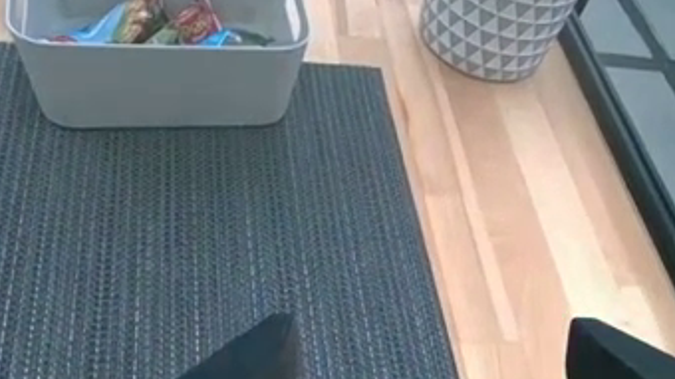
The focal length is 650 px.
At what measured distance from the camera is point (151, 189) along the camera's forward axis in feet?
1.50

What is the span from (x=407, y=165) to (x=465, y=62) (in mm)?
140

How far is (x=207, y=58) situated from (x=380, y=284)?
0.19 m

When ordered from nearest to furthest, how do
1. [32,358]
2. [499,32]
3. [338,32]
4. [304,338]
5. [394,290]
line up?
[32,358]
[304,338]
[394,290]
[499,32]
[338,32]

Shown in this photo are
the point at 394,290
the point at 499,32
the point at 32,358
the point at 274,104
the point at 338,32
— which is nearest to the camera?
the point at 32,358

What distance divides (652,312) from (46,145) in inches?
17.99

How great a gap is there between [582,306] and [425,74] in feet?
0.84

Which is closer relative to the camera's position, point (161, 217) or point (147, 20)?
point (161, 217)

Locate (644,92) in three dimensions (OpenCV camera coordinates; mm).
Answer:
(1014, -320, 2108)

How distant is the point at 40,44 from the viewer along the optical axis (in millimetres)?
411

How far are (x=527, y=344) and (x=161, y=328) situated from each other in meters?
0.24

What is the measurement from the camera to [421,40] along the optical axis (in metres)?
0.63

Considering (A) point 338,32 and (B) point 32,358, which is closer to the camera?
(B) point 32,358

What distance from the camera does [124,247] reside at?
42.2cm

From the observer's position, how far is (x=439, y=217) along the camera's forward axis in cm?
49.2

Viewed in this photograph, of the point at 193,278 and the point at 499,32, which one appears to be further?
the point at 499,32

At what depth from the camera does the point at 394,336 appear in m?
0.42

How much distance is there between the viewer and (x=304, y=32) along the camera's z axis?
1.559ft

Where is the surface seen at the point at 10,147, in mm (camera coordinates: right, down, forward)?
(-223, -28, 457)

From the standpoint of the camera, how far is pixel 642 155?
1.825 ft

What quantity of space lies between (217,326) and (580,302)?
0.26m

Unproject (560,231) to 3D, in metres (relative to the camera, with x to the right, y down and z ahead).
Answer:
(0.179, 0.033, 0.506)

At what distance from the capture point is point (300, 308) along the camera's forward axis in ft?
1.37
